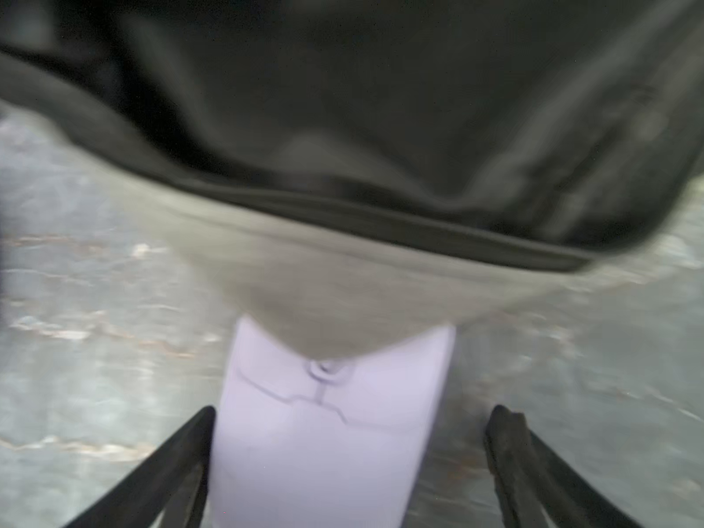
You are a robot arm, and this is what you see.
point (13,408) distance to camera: 109 millimetres
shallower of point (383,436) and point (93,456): Point (383,436)
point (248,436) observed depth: 84 millimetres
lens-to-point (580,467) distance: 96 millimetres
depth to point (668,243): 102 millimetres
